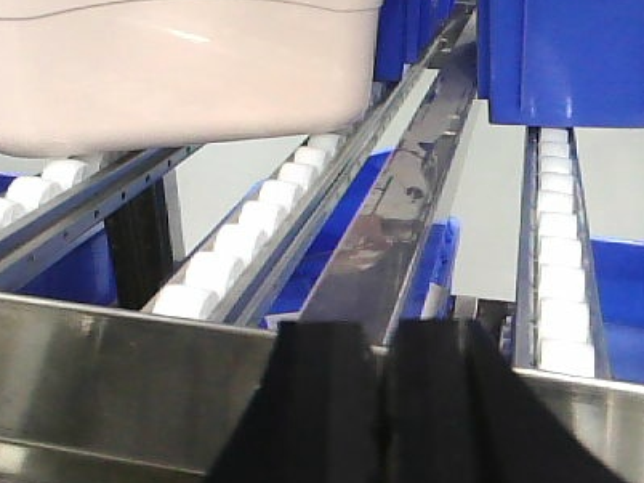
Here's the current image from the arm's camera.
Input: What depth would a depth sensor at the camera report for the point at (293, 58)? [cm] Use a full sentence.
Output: Along the camera's viewing axis, the point at (293, 58) is 53.5cm out.
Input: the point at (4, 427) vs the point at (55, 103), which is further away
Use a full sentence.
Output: Between the point at (4, 427) and the point at (55, 103), the greater distance from the camera belongs to the point at (55, 103).
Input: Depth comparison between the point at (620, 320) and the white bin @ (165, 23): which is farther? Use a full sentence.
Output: Depth comparison of the point at (620, 320) and the white bin @ (165, 23): the farther is the point at (620, 320).
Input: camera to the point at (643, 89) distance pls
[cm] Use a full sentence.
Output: The camera sees the point at (643, 89) at a depth of 60.1cm.
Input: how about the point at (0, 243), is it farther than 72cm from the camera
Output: no
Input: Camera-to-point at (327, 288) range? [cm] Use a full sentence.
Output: Looking through the camera, the point at (327, 288) is about 33.3cm away.
